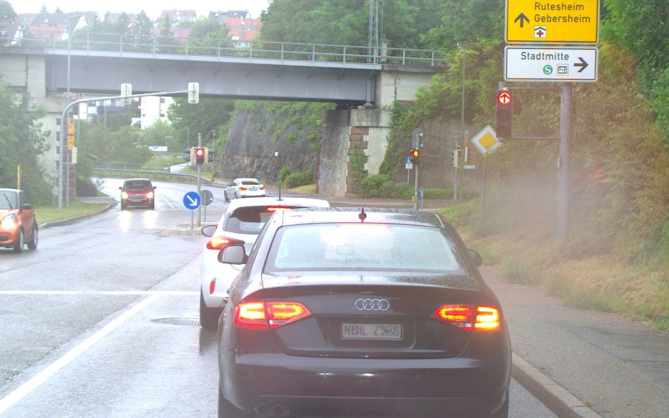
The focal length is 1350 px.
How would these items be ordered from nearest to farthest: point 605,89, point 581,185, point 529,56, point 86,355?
point 86,355
point 529,56
point 581,185
point 605,89

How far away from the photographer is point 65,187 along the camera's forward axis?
78483 millimetres

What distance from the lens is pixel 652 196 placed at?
775 inches

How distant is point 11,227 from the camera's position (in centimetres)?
3246

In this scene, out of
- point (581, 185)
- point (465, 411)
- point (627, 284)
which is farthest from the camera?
point (581, 185)

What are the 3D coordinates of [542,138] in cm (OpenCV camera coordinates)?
(451, -152, 2927)

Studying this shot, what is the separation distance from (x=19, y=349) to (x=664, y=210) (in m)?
10.5

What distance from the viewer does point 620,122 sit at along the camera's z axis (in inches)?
906

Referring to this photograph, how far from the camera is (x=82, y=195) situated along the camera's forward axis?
71966 mm

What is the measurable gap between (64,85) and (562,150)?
55883 millimetres

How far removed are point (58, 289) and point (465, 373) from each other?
13844mm

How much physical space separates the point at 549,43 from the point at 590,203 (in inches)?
144

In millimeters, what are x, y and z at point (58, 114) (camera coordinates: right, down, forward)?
(-14052, -4796, 68452)

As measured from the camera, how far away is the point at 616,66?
26.5m

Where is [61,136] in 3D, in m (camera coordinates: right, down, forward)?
(-15.96, -4.23, 78.49)

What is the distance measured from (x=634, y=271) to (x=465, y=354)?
12567 mm

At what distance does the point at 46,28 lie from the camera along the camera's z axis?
7747 centimetres

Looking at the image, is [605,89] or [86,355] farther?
[605,89]

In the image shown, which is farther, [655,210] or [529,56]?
[529,56]

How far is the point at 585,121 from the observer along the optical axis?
3099cm

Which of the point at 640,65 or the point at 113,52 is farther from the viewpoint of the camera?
the point at 113,52

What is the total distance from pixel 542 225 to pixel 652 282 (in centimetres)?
1058

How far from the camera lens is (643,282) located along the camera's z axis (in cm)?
1831
